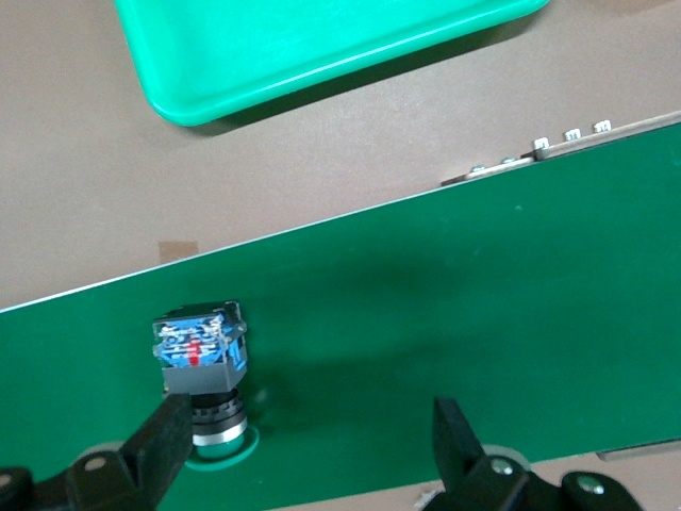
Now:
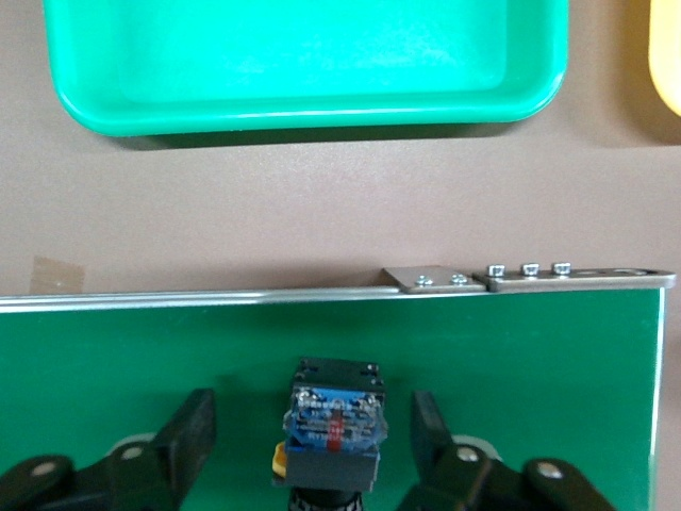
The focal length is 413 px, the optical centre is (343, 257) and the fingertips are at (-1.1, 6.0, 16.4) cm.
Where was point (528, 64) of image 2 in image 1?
out of view
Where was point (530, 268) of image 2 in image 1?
[572, 135]
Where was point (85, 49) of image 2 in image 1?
[161, 62]
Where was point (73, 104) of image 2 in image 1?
[161, 107]
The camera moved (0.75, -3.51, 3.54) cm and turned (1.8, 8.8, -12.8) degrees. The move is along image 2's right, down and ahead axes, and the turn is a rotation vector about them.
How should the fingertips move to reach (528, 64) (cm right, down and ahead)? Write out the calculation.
Match in image 1: out of view, so can't triangulate
Depth: about 21.1 cm
Right of the camera: about 9.6 cm
Down from the camera: about -10.0 cm
From the fingertips = (right, down, depth) - fingertips = (9.6, -10.0, 21.1) - (-1.1, 6.0, 16.4) = (10.7, -16.0, 4.7) cm
Between the fingers? no
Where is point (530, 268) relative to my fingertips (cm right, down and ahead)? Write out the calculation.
Match in image 1: (572, 135)
Lens distortion: small
Corrected for the turn = (572, 135) rotated by (-1.8, -8.8, 12.8) degrees = (512, 200)
Parallax in y = 200 - 268 = -68 px
Pixels from centre = 200 - 257 = -57 px
Depth = (focal length * move down - pixels from centre * move ahead) / parallax = (413 * (-3.51) - (-57) * 3.54) / (-68) = (-1449.63 - (-201.78)) / (-68) = -1247.85 / (-68) = 18.4 cm
Right of the camera = (x - centre x) * depth / focal length = (530 - 343) * 18.4 / 413 = 8.3 cm
Down from the camera = (y - centre y) * depth / focal length = (268 - 257) * 18.4 / 413 = 0.5 cm
From the fingertips = (right, down, depth) - fingertips = (8.3, 0.5, 18.4) - (-1.1, 6.0, 16.4) = (9.4, -5.5, 2.0) cm
Between the fingers? no
